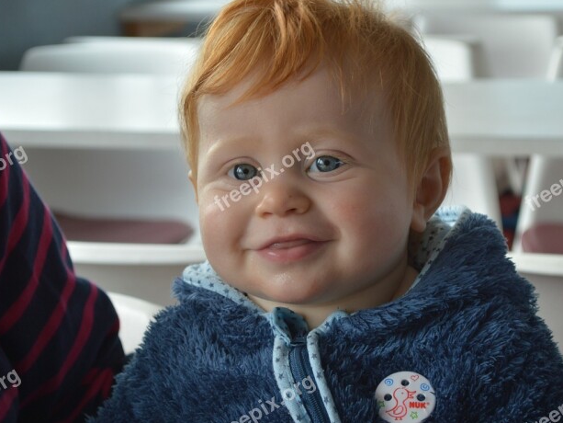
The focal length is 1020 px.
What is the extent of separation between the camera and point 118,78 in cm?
257

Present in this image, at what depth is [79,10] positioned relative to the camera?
4.23m

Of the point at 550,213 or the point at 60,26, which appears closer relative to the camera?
the point at 550,213

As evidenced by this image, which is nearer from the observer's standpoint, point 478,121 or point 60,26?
point 478,121

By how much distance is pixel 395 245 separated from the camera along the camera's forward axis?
2.99 feet

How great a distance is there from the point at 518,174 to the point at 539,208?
5.85ft

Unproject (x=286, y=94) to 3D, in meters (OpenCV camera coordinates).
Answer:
(0.00, -0.10, 0.89)

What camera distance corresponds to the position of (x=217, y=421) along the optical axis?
0.92m

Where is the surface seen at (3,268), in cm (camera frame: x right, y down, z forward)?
(-24, 5, 89)

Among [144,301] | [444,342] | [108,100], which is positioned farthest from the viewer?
[108,100]

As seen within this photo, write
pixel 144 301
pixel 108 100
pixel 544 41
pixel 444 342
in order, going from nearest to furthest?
pixel 444 342 → pixel 144 301 → pixel 108 100 → pixel 544 41

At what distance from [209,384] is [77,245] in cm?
44

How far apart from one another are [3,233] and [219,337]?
220 mm

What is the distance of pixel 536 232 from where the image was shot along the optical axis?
7.62ft

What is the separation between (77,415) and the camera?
100 cm

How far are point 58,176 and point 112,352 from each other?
1.72 meters

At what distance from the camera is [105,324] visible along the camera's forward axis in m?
1.02

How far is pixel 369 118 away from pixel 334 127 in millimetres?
36

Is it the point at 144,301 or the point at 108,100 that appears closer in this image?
the point at 144,301

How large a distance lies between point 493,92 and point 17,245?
150 cm

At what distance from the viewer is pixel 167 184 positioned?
258cm

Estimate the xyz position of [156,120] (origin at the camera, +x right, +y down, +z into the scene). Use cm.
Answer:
(-25, -18, 204)

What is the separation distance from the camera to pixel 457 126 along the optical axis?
1887 millimetres
